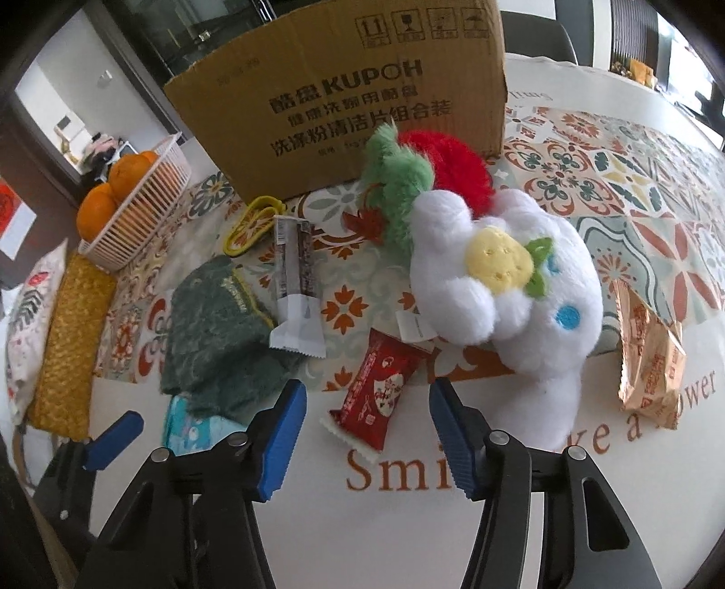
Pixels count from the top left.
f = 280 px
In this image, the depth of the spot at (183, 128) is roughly 111 cm.
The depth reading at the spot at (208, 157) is 36 cm.
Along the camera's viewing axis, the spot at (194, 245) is 25 cm out.
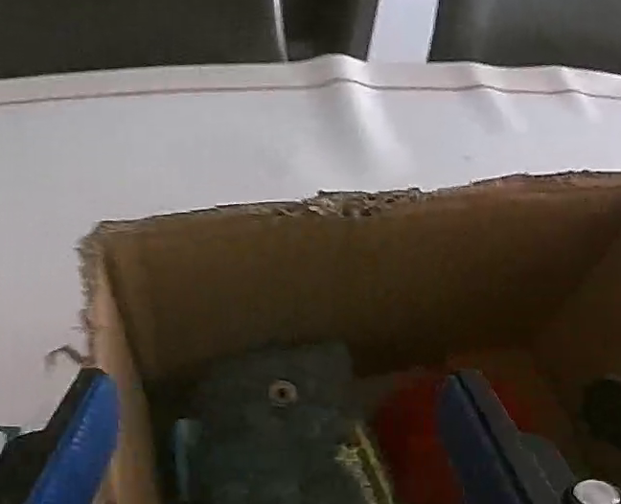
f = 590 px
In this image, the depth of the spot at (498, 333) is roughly 30 cm.
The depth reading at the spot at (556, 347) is 31 cm.
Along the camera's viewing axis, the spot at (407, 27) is 141 cm out.
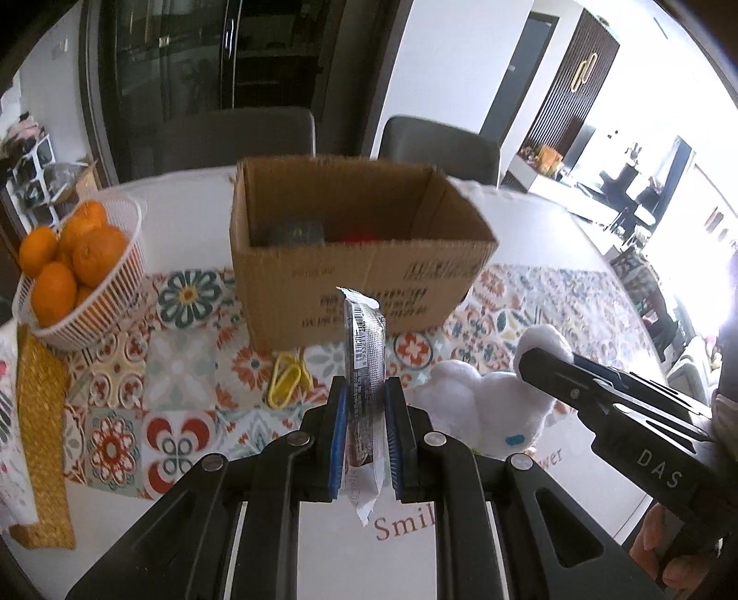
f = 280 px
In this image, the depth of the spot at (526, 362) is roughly 13 cm.
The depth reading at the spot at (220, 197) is 43 cm.
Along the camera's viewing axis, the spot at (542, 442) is 29 cm out.
